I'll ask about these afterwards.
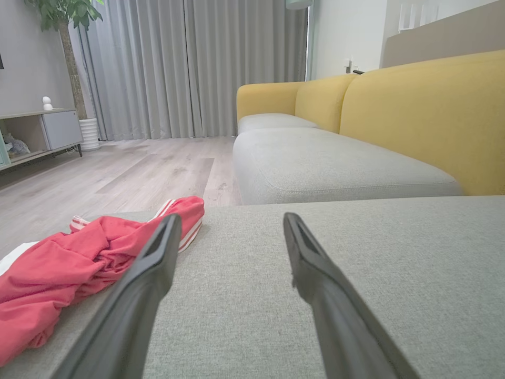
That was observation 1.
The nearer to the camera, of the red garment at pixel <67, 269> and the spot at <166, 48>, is the red garment at pixel <67, 269>.
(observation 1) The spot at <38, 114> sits 2.0 m from the camera.
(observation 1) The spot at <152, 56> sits 3.3 m from the camera.
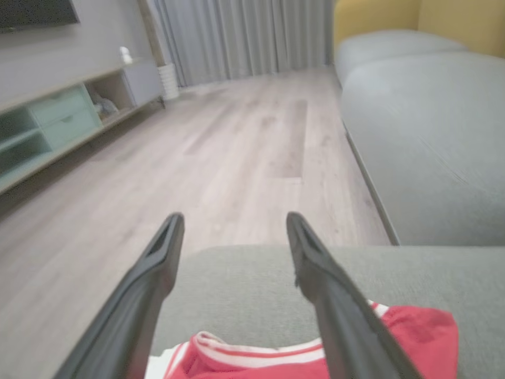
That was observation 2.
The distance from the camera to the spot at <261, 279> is 0.3 m.
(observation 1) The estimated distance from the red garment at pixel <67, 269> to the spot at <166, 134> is 3.7 m.
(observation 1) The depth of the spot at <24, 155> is 1.9 m.
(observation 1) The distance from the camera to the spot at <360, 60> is 2.1 m.
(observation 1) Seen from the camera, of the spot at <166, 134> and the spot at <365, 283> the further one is the spot at <166, 134>.
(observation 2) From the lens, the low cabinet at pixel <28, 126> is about 1.4 m away.
